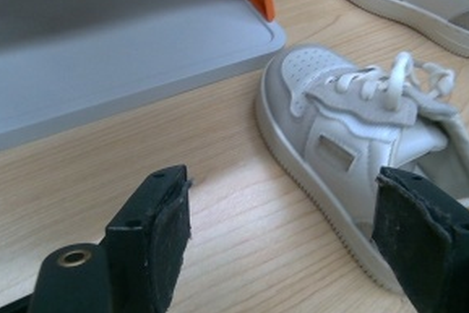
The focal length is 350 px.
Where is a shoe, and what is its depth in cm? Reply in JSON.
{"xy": [352, 120], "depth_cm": 16.7}
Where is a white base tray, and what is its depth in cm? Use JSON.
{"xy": [39, 55], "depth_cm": 22.2}
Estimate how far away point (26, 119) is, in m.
0.196
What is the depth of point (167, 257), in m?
0.083
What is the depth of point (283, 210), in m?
0.200
